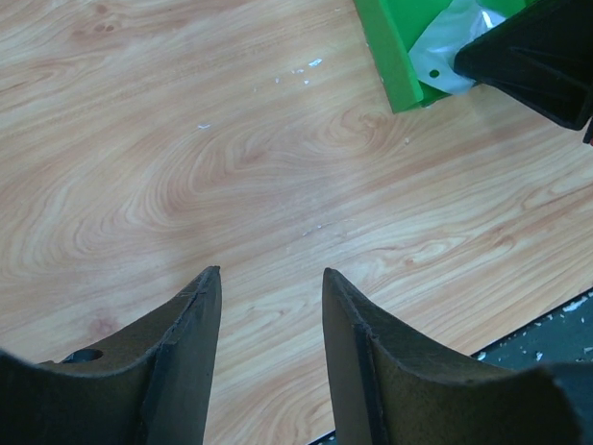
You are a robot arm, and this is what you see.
How far away from the viewer does the box near (394, 51) sit?
[A] 15.3 cm
[B] 24.5 cm
[C] 9.6 cm
=> [B]
Find the distance between pixel (481, 261) and the camera.
[A] 2.9 cm
[B] 6.2 cm
[C] 28.0 cm
[D] 13.2 cm
=> [C]
Can you tell how far pixel (176, 309) is from the camera?
[A] 22.4 cm
[B] 10.0 cm
[C] 15.0 cm
=> [B]
Say which is nearer to the lens: pixel (260, 299) or pixel (349, 429).
[A] pixel (349, 429)
[B] pixel (260, 299)
=> [A]
Of pixel (156, 46) and pixel (208, 339), is the latter farther from the camera?
[A] No
[B] Yes
=> [A]
